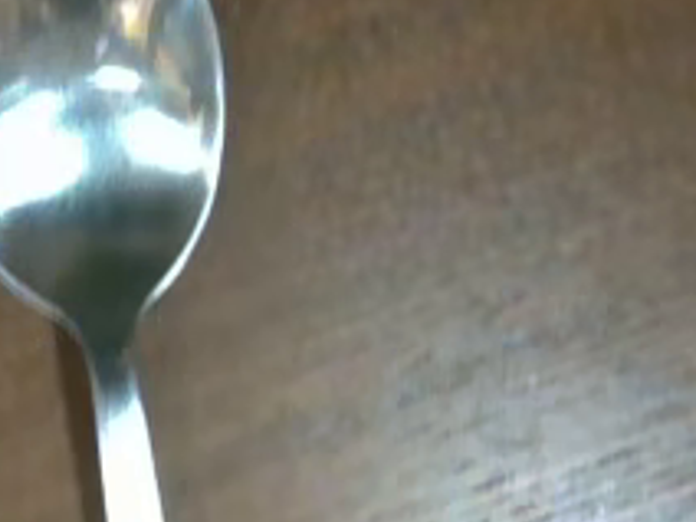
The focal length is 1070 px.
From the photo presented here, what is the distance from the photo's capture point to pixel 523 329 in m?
0.184

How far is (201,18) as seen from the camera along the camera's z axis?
0.149m

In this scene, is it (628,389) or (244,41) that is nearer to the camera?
(244,41)

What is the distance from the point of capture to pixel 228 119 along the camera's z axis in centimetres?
16.1

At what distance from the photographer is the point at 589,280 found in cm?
18.4

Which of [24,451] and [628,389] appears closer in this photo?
[24,451]

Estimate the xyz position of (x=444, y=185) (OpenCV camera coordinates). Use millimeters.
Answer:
(14, -11, 173)

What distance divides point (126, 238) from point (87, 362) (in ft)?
0.080

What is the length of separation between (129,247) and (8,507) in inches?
1.98

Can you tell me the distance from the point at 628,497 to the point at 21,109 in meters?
0.123

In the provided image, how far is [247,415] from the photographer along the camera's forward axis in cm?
17.5

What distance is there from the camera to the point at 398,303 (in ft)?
0.579

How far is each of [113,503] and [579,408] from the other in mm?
79

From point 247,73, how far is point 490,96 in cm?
3.7

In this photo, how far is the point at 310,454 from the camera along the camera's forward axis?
17.9 cm

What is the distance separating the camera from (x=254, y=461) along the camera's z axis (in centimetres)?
17.7

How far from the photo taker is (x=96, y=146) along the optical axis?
0.146 metres

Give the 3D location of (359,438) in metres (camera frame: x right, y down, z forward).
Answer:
(0.001, 0.029, 0.181)

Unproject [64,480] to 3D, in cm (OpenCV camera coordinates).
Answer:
(-4.6, 3.6, 16.9)

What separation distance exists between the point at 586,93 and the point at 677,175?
21 millimetres

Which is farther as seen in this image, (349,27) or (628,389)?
(628,389)
